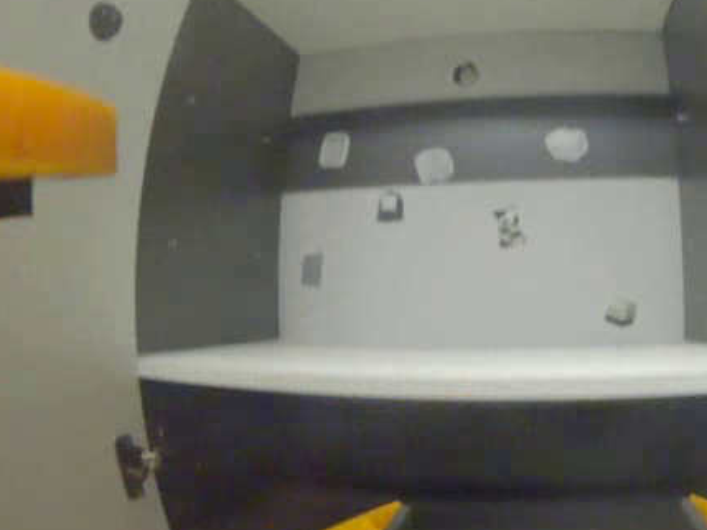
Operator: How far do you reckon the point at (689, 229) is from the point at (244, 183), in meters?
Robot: I'd say 0.504 meters.
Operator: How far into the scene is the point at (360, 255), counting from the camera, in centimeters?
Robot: 65.3 centimeters, roughly.
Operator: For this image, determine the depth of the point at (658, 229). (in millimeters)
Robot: I'd estimate 516 millimeters.
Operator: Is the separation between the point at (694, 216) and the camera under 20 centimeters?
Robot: No
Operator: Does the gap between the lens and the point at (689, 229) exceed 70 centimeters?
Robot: No
